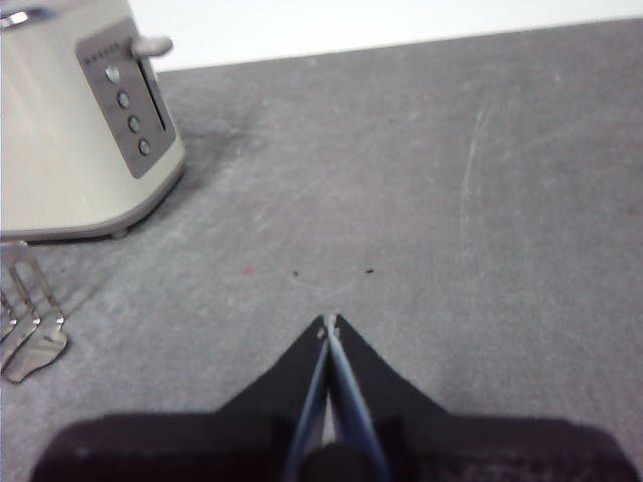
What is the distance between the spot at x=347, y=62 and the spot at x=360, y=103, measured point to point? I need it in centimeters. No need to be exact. 17cm
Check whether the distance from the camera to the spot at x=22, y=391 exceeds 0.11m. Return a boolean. true
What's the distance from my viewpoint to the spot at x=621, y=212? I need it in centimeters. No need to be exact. 32cm
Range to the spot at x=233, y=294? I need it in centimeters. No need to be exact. 31cm
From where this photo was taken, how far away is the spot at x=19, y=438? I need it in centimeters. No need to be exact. 25cm
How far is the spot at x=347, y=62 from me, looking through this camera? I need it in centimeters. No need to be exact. 68cm
